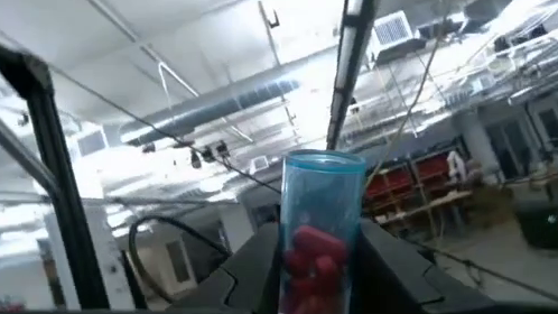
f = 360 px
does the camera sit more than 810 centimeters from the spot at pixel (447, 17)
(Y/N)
N.
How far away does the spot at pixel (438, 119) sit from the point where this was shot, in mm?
5040 millimeters.
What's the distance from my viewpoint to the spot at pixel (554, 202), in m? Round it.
3.93 meters.
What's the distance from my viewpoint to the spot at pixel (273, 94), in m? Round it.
3.81 meters.
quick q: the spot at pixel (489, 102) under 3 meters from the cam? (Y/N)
N.
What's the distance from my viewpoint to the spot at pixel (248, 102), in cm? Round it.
381 centimeters.
